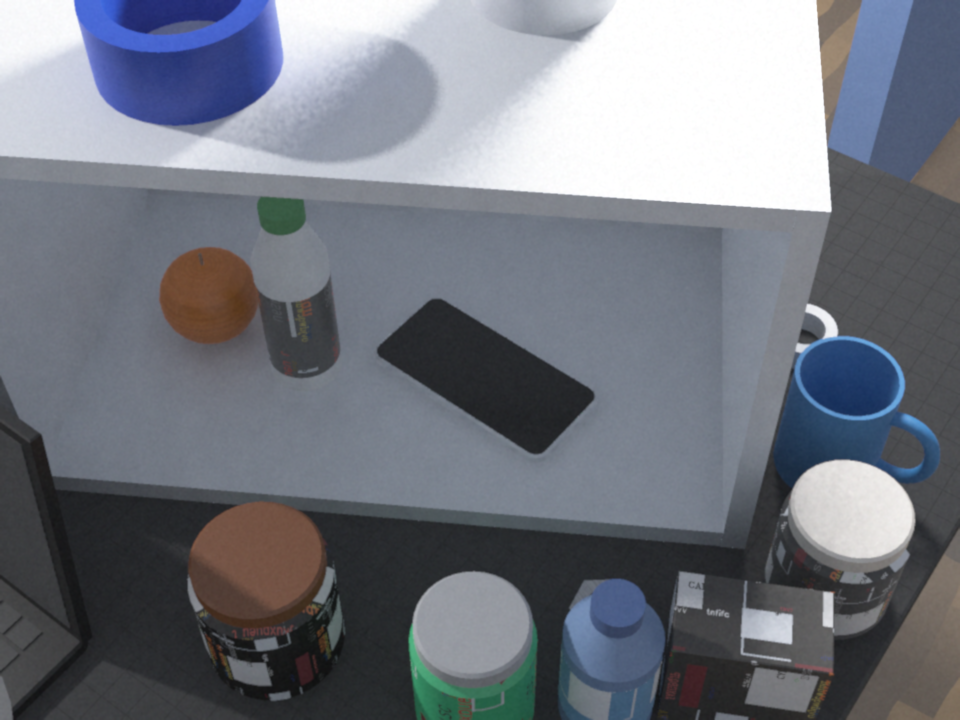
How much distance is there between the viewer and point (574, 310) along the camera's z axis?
3.429 feet

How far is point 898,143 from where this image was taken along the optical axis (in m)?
1.930

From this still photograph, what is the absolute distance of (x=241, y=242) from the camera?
109.4cm

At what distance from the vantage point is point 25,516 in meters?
0.809

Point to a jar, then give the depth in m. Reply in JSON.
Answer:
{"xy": [473, 651], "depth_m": 0.765}

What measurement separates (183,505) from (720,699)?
0.383 metres

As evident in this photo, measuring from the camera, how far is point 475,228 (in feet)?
3.612

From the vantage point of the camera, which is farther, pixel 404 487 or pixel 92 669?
pixel 404 487

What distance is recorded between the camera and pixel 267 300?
93.1cm

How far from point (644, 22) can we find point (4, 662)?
547 millimetres

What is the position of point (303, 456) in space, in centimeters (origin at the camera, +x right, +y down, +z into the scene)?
(-12.1, 6.6, 96.2)

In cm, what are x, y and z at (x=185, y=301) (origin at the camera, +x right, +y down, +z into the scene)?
(-20.6, -4.1, 98.1)

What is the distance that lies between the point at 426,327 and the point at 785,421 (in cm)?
26.7

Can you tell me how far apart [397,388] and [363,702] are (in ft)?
0.770

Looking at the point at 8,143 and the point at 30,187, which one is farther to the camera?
the point at 30,187

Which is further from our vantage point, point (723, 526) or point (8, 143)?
point (723, 526)

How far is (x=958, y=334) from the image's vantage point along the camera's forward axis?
104.8 centimetres

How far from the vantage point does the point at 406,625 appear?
0.897 meters
